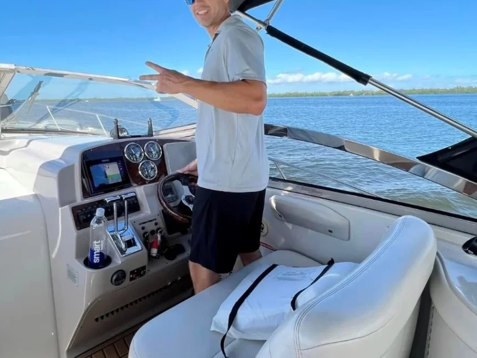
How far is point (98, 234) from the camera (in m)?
1.55
